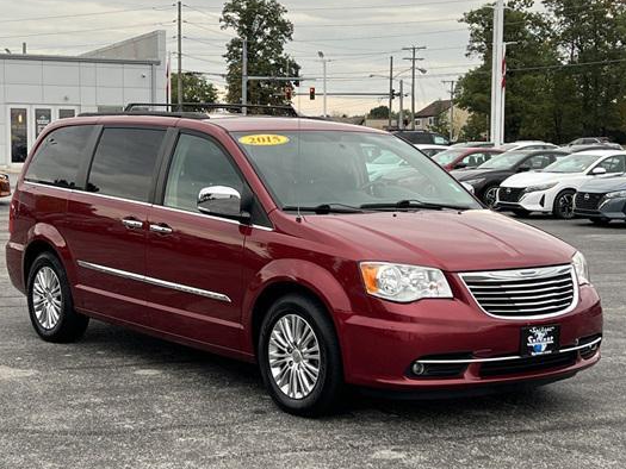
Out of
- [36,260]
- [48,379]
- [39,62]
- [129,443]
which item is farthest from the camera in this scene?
[39,62]

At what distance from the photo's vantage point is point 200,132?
6.57 meters

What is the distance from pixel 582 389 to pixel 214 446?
258 cm

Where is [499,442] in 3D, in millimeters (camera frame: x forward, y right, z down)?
(5143, 977, 1093)

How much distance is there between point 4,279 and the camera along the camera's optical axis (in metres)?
11.1

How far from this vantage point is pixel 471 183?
75.0ft

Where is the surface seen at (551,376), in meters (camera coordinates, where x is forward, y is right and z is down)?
(5.49, 1.34, 0.80)

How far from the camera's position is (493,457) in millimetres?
4881

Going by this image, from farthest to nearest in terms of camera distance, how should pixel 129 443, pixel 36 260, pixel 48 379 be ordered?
pixel 36 260
pixel 48 379
pixel 129 443

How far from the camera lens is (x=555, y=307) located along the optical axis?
550cm

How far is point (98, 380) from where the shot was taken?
6444 mm

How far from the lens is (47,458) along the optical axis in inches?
189

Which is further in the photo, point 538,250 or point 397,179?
point 397,179

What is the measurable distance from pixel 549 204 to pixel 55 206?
15235 millimetres

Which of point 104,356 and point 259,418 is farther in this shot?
point 104,356

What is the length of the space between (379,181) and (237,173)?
98cm

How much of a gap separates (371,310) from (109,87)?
41169mm

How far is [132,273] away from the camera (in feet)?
22.1

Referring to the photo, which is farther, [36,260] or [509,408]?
[36,260]

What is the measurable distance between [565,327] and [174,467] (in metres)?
2.30

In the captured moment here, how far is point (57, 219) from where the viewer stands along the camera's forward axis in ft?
24.8

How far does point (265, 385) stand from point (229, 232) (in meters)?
0.95

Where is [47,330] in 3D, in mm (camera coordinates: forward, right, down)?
(7686, -2086, 753)
